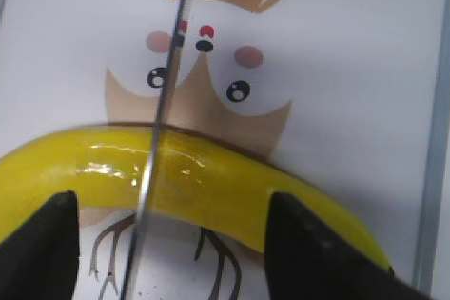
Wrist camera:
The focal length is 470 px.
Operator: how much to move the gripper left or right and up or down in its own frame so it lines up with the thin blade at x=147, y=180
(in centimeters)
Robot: Left: 0.9 cm; down: 2.1 cm
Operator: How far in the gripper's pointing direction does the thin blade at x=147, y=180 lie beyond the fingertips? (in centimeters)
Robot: 6.2 cm
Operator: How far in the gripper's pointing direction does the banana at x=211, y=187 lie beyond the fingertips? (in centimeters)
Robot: 6.1 cm
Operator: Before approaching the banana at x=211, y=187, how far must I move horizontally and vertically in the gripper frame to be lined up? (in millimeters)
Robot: Right: 17 mm; down: 23 mm
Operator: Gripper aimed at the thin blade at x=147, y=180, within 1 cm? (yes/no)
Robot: No
